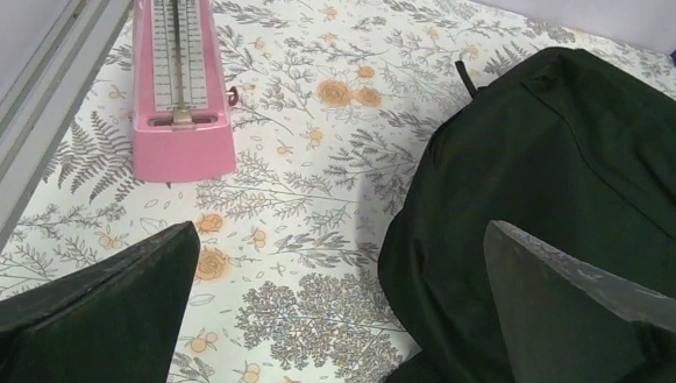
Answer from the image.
what is distance of pixel (215, 304) to the camera
[1] 16.3 inches [2] 8.3 inches
[1] 16.3 inches
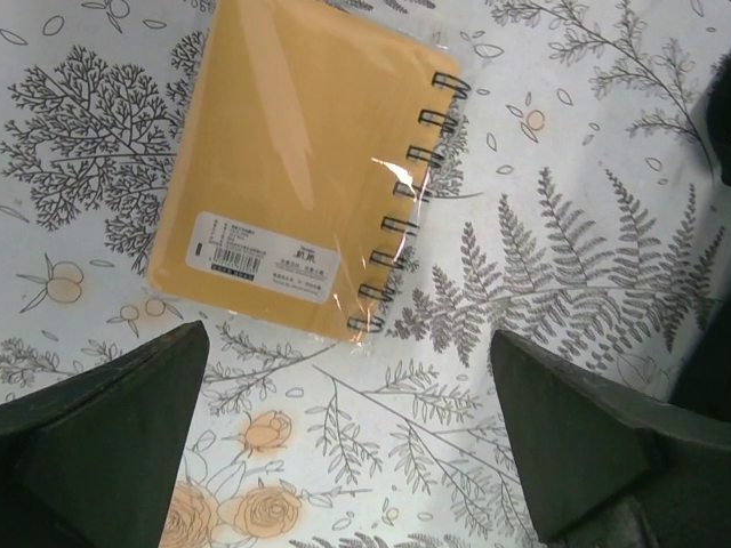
what is distance of pixel (24, 282) to the camera
[1] 3.4 inches [2] 6.3 inches
[2] 6.3 inches
